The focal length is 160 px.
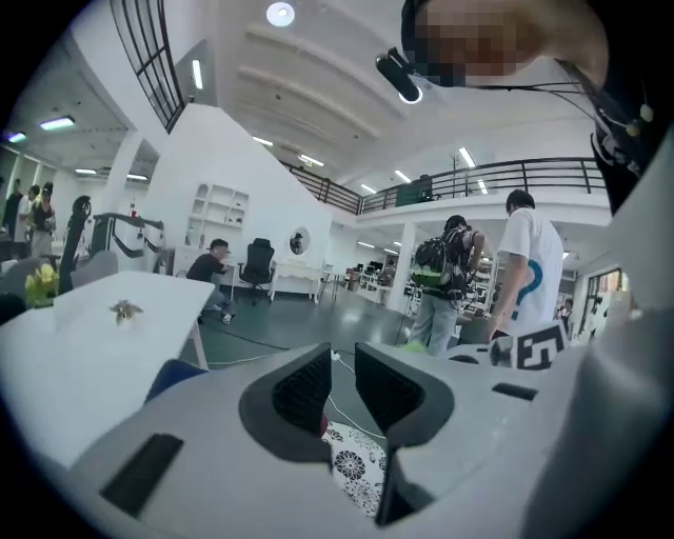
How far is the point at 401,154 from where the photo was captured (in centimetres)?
272.9

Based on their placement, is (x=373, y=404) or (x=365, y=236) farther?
(x=365, y=236)

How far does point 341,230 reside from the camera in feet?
13.008

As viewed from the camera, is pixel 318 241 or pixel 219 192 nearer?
pixel 219 192

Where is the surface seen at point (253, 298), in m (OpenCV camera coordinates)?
(-1.325, 0.465, 2.287)

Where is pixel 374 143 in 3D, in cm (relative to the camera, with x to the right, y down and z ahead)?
(74.6, -257.4, 271.0)

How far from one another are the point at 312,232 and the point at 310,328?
6.196 feet

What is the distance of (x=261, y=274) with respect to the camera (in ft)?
7.641

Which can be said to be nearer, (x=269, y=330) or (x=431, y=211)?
(x=269, y=330)

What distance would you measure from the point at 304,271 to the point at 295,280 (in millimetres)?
249

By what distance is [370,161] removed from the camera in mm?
3179

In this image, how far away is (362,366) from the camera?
9.7cm

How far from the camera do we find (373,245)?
14.035 ft

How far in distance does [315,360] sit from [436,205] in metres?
3.473

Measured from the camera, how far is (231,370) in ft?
0.203

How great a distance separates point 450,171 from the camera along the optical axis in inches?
101.55

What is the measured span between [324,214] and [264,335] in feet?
8.355
